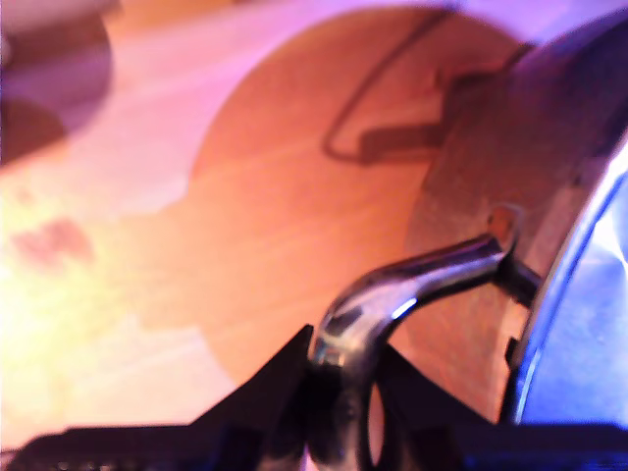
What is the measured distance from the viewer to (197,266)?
0.250 metres

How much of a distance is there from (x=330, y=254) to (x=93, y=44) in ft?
0.527

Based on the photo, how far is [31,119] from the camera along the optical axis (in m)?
0.221

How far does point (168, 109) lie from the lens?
0.751 ft

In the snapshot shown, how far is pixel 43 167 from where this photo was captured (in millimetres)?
227

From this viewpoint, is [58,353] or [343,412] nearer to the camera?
[343,412]

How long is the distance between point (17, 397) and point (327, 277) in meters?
0.190

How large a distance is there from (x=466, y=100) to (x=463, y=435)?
22.8 centimetres

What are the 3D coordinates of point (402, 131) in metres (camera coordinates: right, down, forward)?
(0.043, -0.063, 0.248)

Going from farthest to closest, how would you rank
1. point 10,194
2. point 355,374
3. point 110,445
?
point 10,194
point 355,374
point 110,445

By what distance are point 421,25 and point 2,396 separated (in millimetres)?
310

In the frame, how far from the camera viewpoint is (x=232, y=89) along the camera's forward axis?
9.08 inches

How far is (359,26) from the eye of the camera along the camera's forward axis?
23.2 cm

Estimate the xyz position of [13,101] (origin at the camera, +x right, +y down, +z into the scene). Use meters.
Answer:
(-0.153, -0.070, 0.218)

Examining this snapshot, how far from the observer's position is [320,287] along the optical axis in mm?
263

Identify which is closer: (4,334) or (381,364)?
(381,364)

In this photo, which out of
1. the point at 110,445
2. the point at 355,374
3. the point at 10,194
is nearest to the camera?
the point at 110,445

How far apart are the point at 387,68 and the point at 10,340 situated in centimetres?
25.4

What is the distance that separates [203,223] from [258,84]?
0.262 feet

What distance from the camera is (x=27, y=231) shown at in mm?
234

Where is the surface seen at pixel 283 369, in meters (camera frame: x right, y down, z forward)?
(-0.010, 0.029, 0.101)

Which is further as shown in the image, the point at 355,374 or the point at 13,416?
the point at 13,416

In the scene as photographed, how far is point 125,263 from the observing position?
0.245 m
